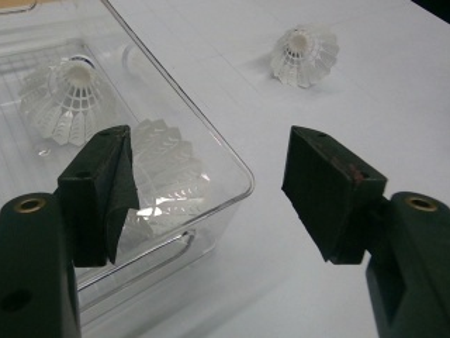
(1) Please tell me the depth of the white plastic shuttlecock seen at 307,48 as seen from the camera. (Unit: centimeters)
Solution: ~30.8 cm
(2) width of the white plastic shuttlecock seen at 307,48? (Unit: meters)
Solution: ~0.061 m
